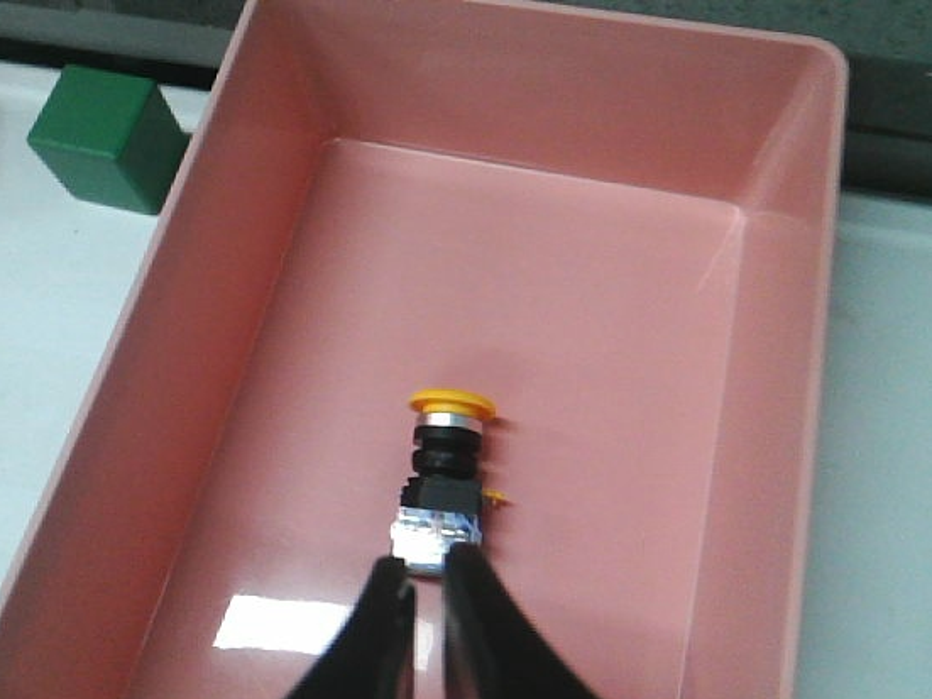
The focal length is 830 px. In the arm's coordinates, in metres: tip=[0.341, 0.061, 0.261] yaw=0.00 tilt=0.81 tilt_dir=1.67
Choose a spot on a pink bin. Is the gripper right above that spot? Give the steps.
Pink bin: pixel (557, 210)
Going straight down, the gripper lands at: (439, 613)
Offset right in the picture ≈ 0.043 m
Offset up in the picture ≈ 0.231 m
Picture right, in the arm's axes = (cos(yaw), sin(yaw)) = (cos(0.00), sin(0.00)) = (1.000, 0.000)
Picture up, in the arm's axes = (-sin(yaw), cos(yaw)) = (0.000, 1.000)
Move = offset right × picture right + offset up × picture up = 0.043 × (1.000, 0.000) + 0.231 × (0.000, 1.000) = (0.043, 0.231) m
Goal = tip + move = (0.341, 0.061) + (0.043, 0.231) = (0.384, 0.292) m
Length of the move = √(0.043² + 0.231²) = 0.235 m
Lined up (within 0.02 m)? 0.235 ≥ 0.02, so no
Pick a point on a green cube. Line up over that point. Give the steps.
Green cube: pixel (107, 134)
Going straight down, the gripper lands at: (439, 613)
Offset right in the picture ≈ -0.161 m
Offset up in the picture ≈ 0.251 m
Picture right, in the arm's axes = (cos(yaw), sin(yaw)) = (cos(0.00), sin(0.00)) = (1.000, 0.000)
Picture up, in the arm's axes = (-sin(yaw), cos(yaw)) = (0.000, 1.000)
Move = offset right × picture right + offset up × picture up = -0.161 × (1.000, 0.000) + 0.251 × (0.000, 1.000) = (-0.161, 0.251) m
Goal = tip + move = (0.341, 0.061) + (-0.161, 0.251) = (0.180, 0.312) m
Length of the move = √((-0.161)² + 0.251²) = 0.298 m
Lined up before the move (within 0.02 m)? 0.298 ≥ 0.02, so no
